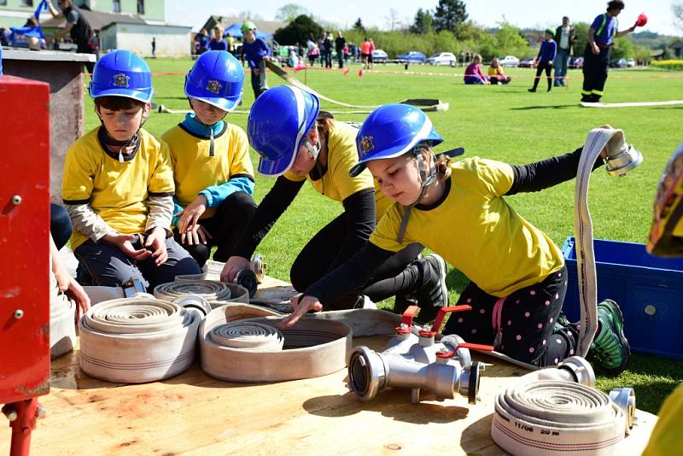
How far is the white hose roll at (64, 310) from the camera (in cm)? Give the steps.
Edge pixels: (51, 272), (51, 359)
Physical size ≈ 36.6 cm
Apparent size = 359 - 272 = 87 px
Focal length ≈ 800 px
Depth = focal length * physical size / apparent size = 800 * 36.6 / 87 = 336.6 cm
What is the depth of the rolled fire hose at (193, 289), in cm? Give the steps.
Edge pixels: (154, 289), (231, 291)
Physical size ≈ 37.6 cm
Apparent size = sqrt((231 - 154)^2 + (291 - 289)^2) = 77 px
Depth = focal length * physical size / apparent size = 800 * 37.6 / 77 = 390.6 cm
